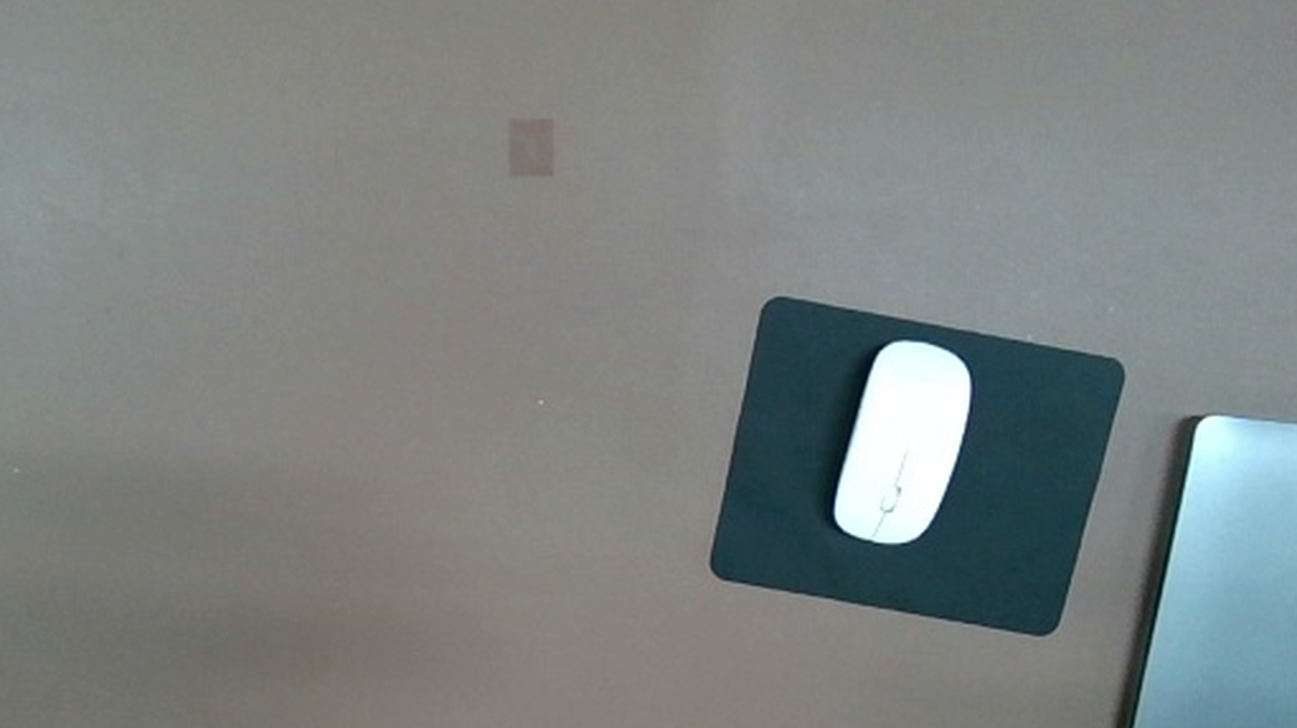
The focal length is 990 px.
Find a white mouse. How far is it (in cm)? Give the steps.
Position in the image: (920, 389)
Edges: (877, 541), (933, 346)
Size in pixels = √((933 − 877)² + (541 − 346)²) = 203 px
True size ≈ 11.1 cm
Distance = focal length × true size ÷ size in pixels = 990 × 11.1 ÷ 203 = 54.1 cm
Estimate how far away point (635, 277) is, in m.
0.542
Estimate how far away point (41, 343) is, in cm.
55.4
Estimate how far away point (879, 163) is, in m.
0.530
